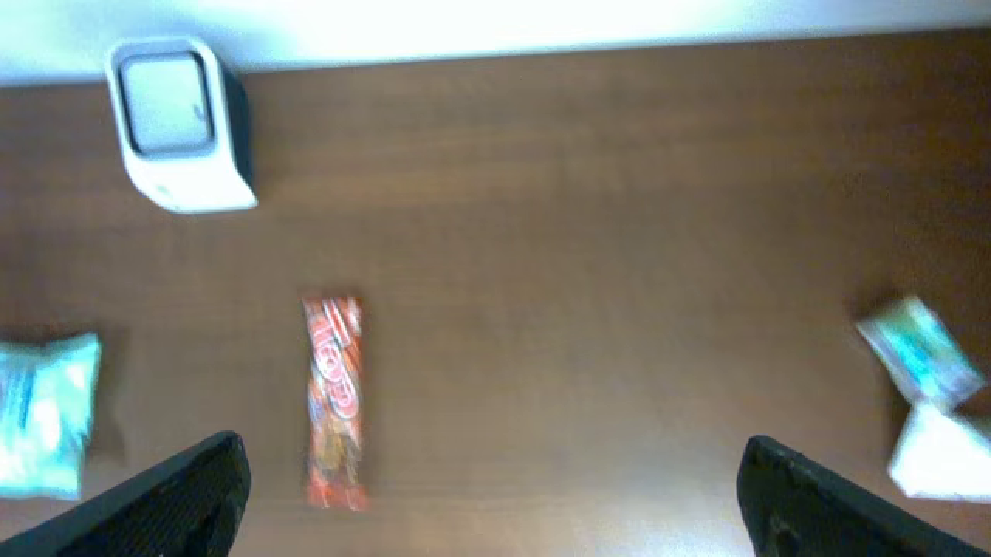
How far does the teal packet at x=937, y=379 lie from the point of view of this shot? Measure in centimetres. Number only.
41.4
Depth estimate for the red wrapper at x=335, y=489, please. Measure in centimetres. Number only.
43.1
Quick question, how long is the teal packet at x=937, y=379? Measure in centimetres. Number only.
10.7
